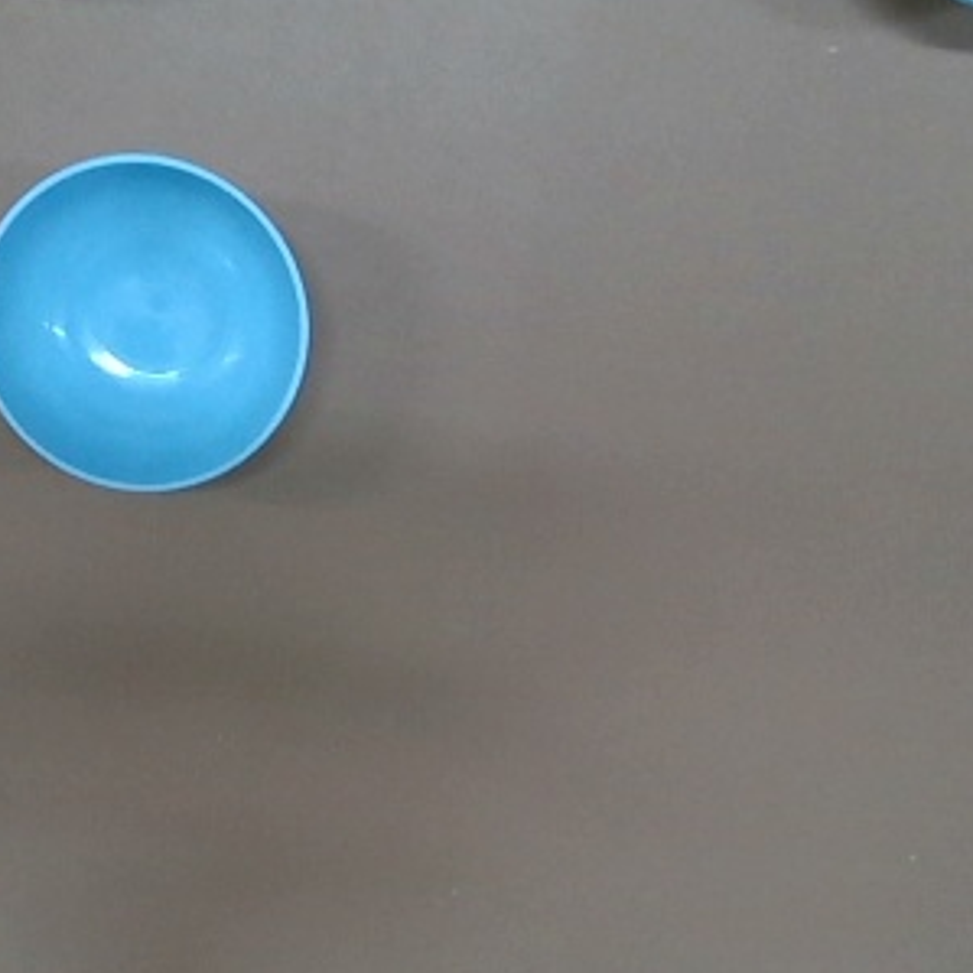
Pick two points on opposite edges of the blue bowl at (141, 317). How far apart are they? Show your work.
Real span: about 13.7 cm
Opposite edges: (19, 201), (263, 445)
Span in the image = sqrt((263 - 19)^2 + (445 - 201)^2) = 345 px
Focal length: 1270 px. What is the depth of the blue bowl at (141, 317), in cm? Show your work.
Depth = focal length * real span / span in the image = 1270 * 13.7 / 345 = 50.4 cm
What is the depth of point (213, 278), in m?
0.54
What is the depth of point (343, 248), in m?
0.55
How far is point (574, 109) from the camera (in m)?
0.53
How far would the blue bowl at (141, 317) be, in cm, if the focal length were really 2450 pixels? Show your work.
Depth = focal length * real span / span in the image = 2450 * 13.7 / 345 = 97.3 cm
